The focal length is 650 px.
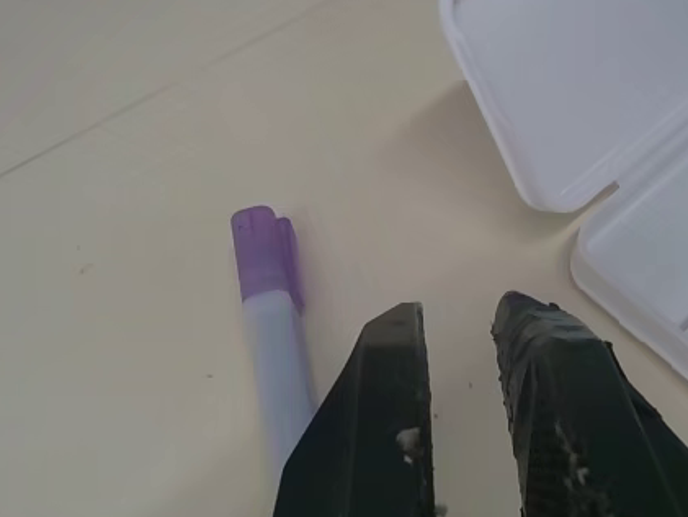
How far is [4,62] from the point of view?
0.343 metres

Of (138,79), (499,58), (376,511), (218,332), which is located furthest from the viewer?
(138,79)

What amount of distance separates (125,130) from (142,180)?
3.5cm

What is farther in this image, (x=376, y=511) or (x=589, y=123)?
(x=589, y=123)

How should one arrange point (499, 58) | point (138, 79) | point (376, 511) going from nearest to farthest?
point (376, 511), point (499, 58), point (138, 79)

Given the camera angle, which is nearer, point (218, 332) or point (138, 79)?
point (218, 332)

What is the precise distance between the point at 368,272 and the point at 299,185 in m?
0.052

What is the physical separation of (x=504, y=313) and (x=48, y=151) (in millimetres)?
264

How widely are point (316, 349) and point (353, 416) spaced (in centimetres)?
15.6

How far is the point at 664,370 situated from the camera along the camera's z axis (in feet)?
0.649

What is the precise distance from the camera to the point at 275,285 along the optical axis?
0.209m

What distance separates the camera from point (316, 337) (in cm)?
22.7

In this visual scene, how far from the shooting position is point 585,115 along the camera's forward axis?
8.29 inches

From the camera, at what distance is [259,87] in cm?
30.6

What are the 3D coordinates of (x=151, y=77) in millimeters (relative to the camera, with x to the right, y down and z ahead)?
(-92, -87, 322)

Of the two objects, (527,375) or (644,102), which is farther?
(644,102)

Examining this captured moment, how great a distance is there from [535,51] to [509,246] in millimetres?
71

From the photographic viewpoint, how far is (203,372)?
0.751 feet

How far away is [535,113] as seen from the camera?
200 millimetres

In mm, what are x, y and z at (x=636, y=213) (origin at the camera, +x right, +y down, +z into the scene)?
(109, -17, 231)

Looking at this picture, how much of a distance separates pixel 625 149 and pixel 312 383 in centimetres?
13.7

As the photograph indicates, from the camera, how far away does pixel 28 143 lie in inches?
12.21

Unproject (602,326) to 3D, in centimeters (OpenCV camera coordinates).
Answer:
(8.7, 2.3, 21.1)
